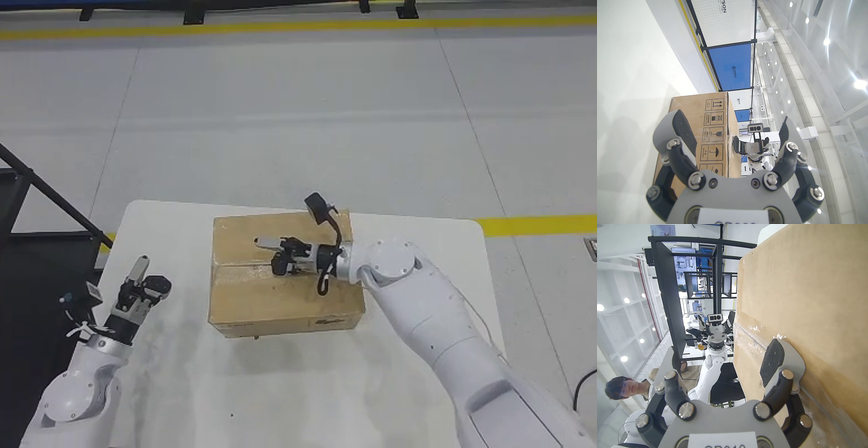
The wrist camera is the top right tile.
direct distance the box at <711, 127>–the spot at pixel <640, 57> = 21.0 cm
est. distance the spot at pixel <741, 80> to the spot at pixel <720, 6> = 162.5 cm
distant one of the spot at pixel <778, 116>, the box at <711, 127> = the spot at pixel <778, 116>
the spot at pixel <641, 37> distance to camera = 20.0 cm
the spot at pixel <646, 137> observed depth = 19.9 cm
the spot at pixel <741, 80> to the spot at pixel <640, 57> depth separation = 265.8 cm
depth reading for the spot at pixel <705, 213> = 4.7 cm
